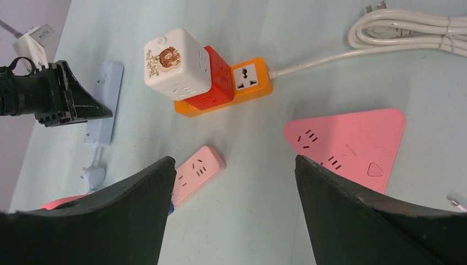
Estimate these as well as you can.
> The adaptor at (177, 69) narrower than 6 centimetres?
no
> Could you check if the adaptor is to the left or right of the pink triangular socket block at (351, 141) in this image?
left
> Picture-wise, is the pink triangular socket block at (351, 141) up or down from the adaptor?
down
